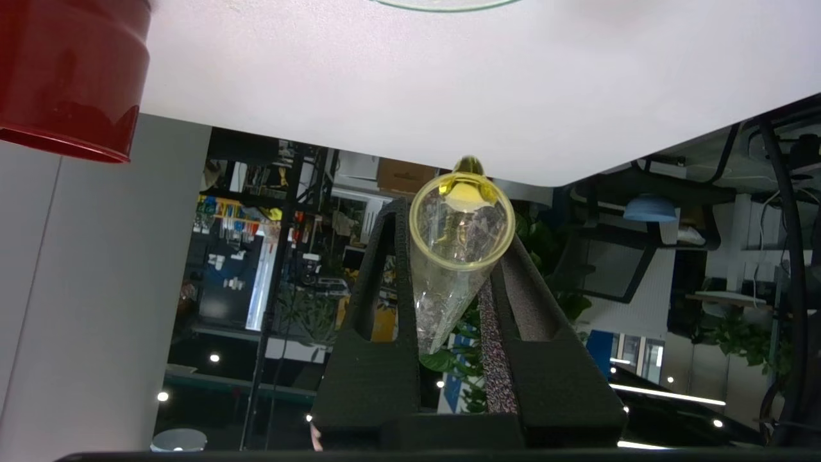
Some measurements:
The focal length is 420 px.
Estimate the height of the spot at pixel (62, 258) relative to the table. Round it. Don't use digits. twenty centimetres
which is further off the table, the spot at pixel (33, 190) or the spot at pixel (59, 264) the spot at pixel (59, 264)
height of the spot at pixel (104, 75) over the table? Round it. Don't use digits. five centimetres
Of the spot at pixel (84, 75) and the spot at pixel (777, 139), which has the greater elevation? the spot at pixel (84, 75)
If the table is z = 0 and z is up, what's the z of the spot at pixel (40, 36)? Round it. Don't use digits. five centimetres
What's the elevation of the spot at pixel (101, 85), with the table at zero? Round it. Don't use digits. six centimetres
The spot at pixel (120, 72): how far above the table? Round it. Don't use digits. five centimetres
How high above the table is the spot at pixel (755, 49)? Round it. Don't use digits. zero centimetres
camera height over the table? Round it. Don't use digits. eleven centimetres
